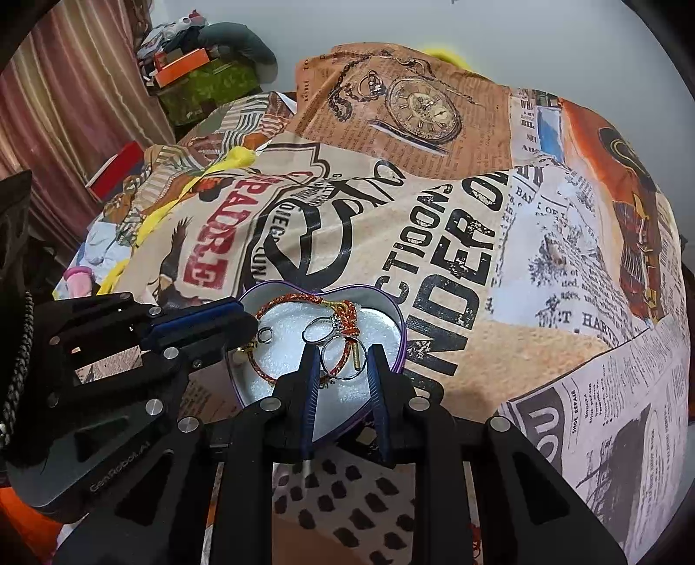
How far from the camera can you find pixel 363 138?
13.27 inches

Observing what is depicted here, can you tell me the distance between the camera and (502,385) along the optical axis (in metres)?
0.117

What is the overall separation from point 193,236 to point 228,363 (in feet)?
0.437

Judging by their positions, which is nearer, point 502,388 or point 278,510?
point 278,510

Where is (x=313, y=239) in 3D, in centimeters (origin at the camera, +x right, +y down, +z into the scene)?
(-1.8, -3.5, 19.6)

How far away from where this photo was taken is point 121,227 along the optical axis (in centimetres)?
52.9

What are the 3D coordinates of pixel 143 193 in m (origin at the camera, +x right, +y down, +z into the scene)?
(-0.563, -0.271, 0.589)

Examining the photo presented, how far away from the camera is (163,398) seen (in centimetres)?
7.8

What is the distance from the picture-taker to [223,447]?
63 mm

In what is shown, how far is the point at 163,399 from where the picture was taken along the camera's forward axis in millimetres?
77

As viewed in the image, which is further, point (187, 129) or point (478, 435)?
point (187, 129)

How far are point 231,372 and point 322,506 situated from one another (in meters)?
0.086

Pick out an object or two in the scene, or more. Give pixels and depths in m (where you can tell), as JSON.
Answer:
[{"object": "silver ring", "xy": [341, 361]}, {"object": "purple-rimmed heart-shaped tin", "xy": [393, 321], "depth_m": 0.136}, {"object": "newspaper-print bedspread", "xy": [500, 269], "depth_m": 0.166}]

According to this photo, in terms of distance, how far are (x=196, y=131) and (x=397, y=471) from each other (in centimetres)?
113.0

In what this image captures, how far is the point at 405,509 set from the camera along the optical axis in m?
0.082

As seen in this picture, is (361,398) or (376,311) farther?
(376,311)

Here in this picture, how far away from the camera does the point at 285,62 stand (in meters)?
1.079

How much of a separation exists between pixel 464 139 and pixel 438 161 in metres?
0.074
